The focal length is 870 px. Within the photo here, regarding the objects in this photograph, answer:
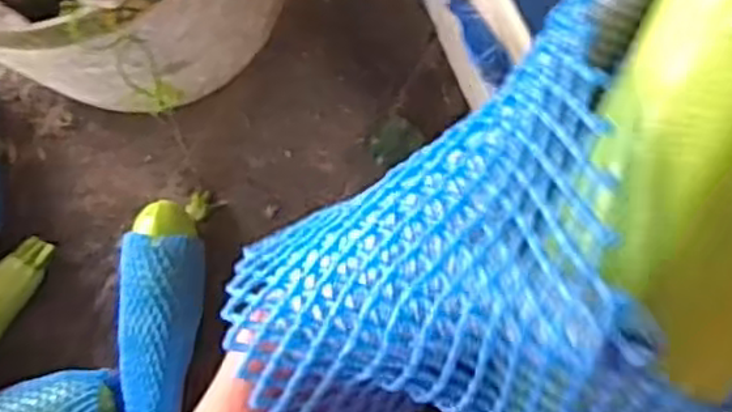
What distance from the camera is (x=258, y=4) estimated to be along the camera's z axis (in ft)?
2.253

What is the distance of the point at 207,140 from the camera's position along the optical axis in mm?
771

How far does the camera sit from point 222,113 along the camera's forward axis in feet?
2.544

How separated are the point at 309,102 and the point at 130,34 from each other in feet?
0.883

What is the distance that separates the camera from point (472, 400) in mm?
246

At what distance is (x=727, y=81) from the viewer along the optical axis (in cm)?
20.5

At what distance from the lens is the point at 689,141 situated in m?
0.210

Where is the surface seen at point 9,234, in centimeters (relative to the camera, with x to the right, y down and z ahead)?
(-31.2, 2.5, 75.7)

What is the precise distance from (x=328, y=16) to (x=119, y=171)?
0.236 meters

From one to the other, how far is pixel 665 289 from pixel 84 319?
63.6cm

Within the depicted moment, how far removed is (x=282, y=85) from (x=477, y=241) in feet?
1.917

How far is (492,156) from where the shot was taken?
0.242 m

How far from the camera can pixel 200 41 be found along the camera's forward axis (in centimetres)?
64.5

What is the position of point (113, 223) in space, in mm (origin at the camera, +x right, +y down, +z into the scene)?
(-227, 15, 777)

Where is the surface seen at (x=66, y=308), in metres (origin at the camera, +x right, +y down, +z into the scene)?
(-0.261, 0.089, 0.753)

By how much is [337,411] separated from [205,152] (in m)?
0.523

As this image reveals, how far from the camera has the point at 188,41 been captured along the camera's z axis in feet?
2.062
